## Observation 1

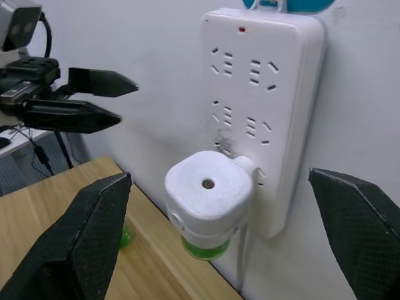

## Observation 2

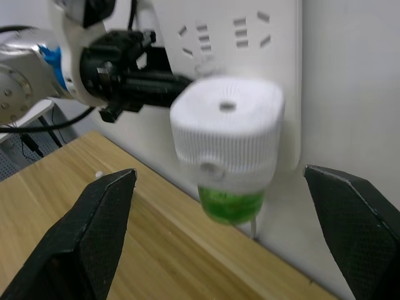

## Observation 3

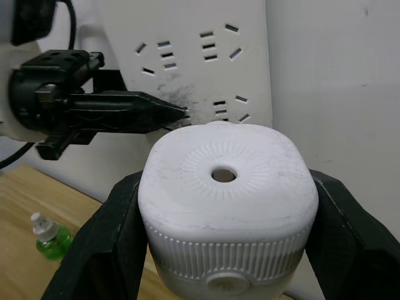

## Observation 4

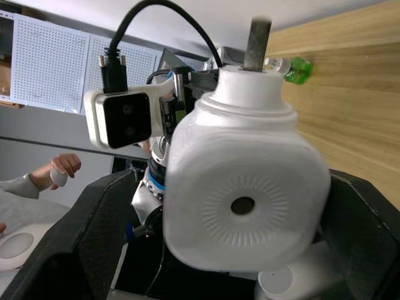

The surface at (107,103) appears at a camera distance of 18.7 cm.
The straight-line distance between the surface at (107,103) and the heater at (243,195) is 14.6 cm.
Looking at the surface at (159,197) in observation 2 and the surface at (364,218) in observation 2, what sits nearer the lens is the surface at (364,218) in observation 2.
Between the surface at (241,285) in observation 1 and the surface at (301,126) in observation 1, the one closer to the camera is the surface at (301,126) in observation 1.
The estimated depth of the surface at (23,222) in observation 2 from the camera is 43.8 cm.
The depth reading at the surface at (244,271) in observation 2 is 27.8 cm.
